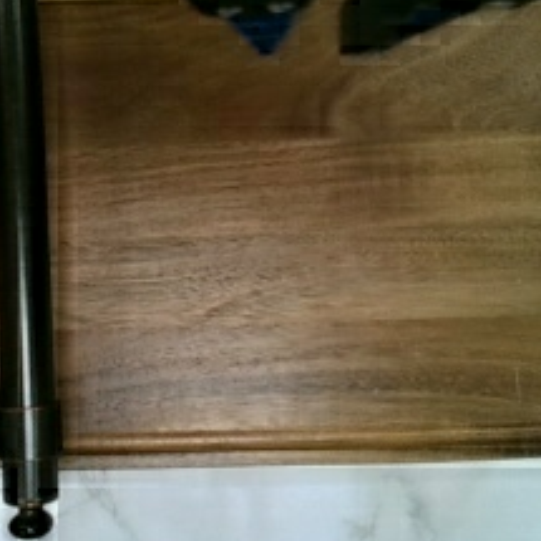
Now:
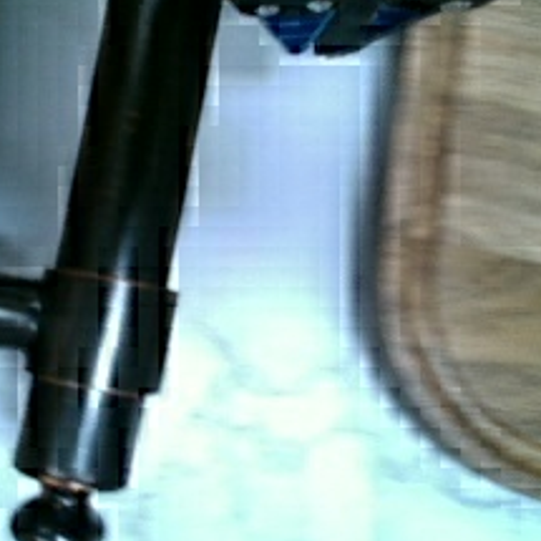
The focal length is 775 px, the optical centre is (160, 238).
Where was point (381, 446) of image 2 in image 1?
out of view
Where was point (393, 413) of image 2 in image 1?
out of view
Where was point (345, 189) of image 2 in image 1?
out of view
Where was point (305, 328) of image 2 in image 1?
out of view
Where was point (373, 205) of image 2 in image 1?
out of view
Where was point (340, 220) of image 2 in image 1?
out of view
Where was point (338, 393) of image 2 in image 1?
out of view
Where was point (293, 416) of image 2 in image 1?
out of view
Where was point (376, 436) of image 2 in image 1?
out of view
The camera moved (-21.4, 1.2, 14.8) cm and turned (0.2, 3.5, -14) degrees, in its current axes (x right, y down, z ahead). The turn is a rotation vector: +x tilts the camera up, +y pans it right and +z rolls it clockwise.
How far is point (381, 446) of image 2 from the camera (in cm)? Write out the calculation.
Same point in image 1: out of view, so can't triangulate
Depth ≈ 22.9 cm
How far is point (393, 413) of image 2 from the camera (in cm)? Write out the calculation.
Same point in image 1: out of view, so can't triangulate
Depth ≈ 23.0 cm
